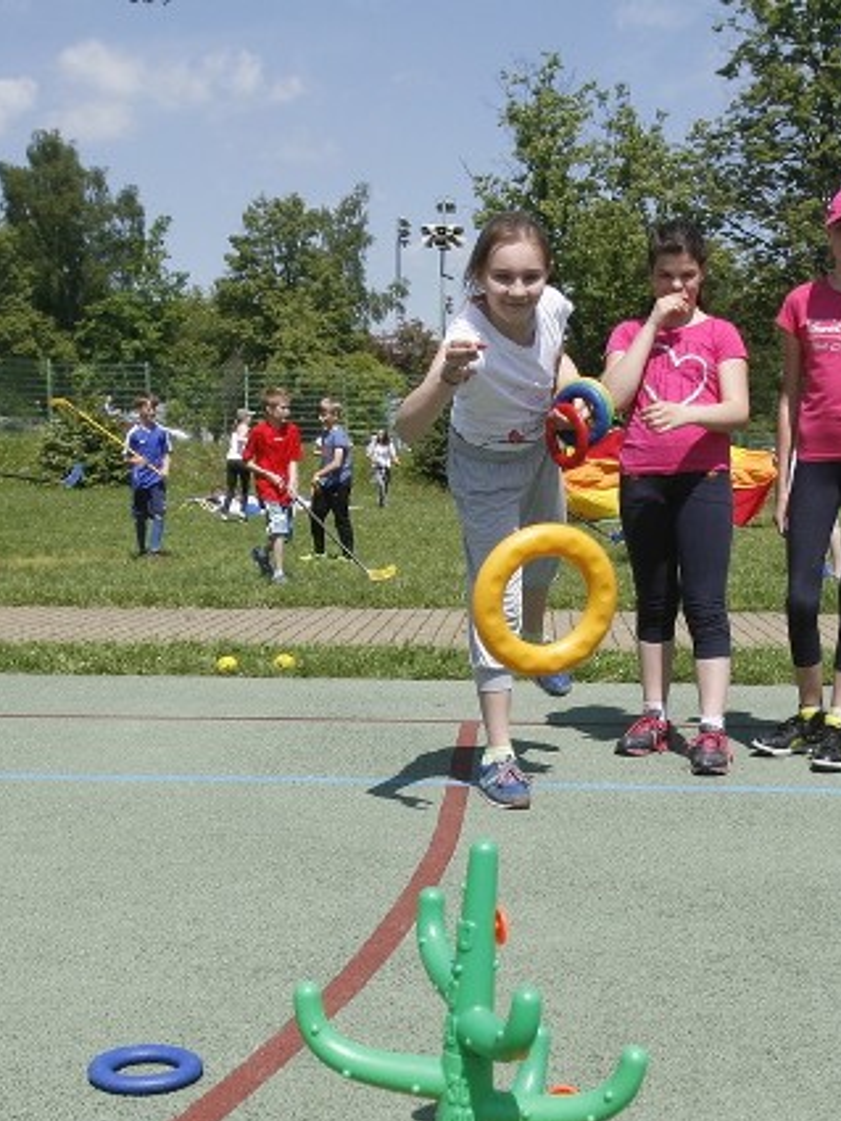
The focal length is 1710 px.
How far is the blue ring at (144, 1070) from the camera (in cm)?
361.2
